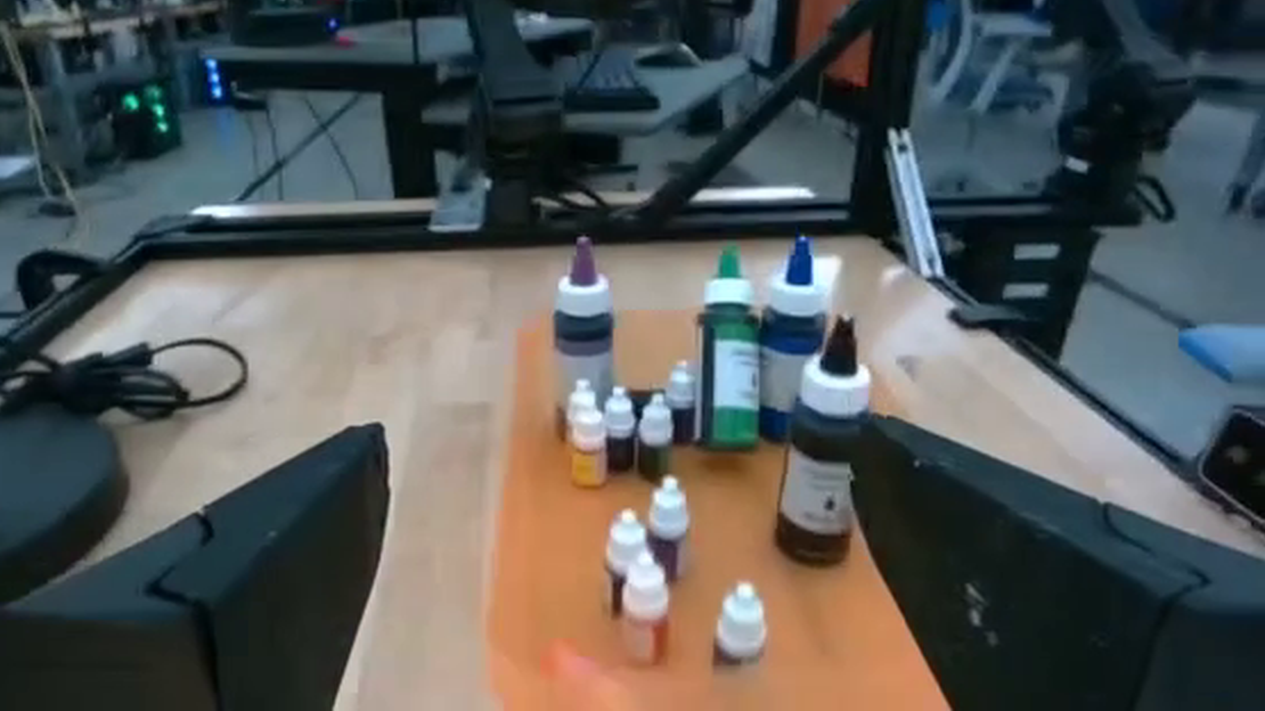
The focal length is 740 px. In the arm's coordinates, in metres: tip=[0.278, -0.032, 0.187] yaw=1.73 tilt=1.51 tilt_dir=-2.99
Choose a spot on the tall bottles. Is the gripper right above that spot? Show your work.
Tall bottles: at (728, 356)
Where the gripper would land: below the image
Offset right in the image ~ 0.086 m
Offset up in the image ~ 0.263 m
Image right, in the arm's axes = (cos(yaw), sin(yaw)) = (cos(1.73), sin(1.73)) = (-0.159, 0.987)
Image up, in the arm's axes = (-sin(yaw), cos(yaw)) = (-0.987, -0.159)
Move = offset right * image right + offset up * image up = 0.086 * (-0.159, 0.987) + 0.263 * (-0.987, -0.159) = (-0.273, 0.043) m
Target = tip + move = (0.278, -0.032) + (-0.273, 0.043) = (0.005, 0.011) m
Length of the move = sqrt((-0.273)**2 + 0.043**2) = 0.276 m
Lined up (within 0.02 m)? 0.276 >= 0.02, so no
